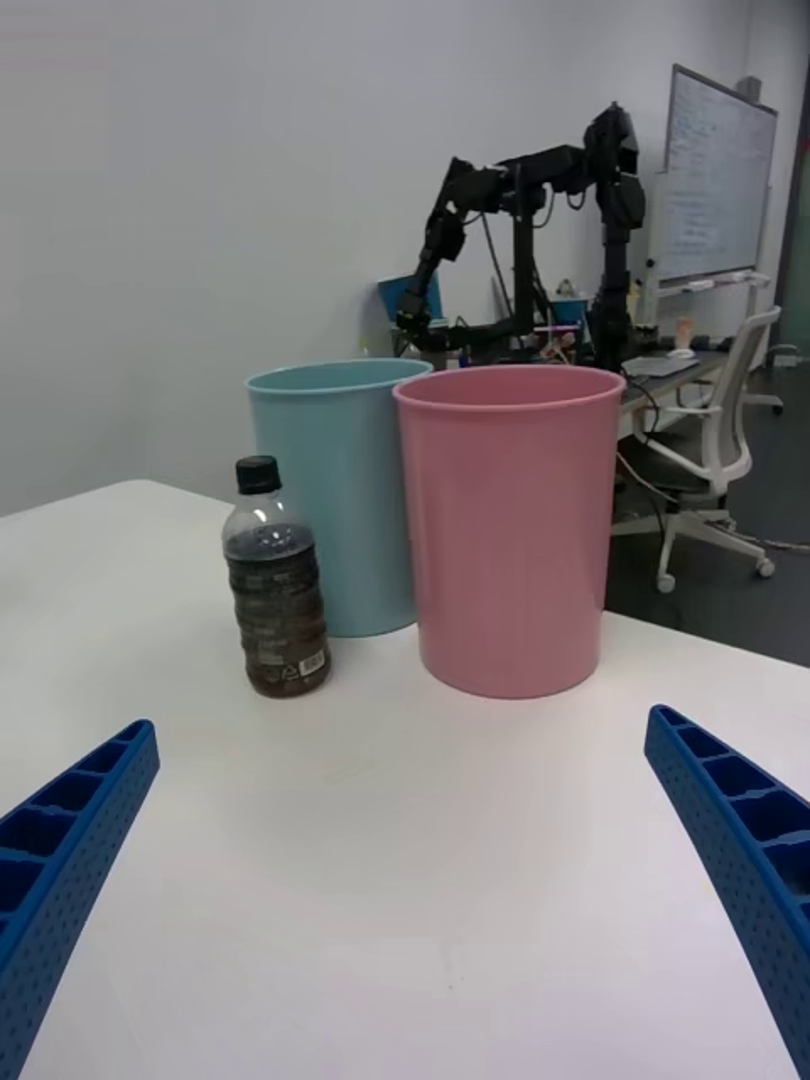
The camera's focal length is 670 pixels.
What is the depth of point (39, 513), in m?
0.977
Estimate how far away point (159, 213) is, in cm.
156.8
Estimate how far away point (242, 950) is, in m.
0.324
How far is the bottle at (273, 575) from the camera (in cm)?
51.3
